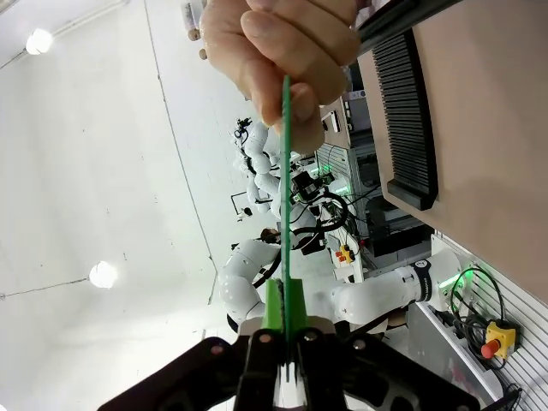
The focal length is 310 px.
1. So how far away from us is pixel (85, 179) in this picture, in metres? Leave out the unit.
4.46
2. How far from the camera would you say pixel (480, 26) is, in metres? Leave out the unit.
0.33
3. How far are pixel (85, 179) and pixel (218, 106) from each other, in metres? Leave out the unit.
2.54
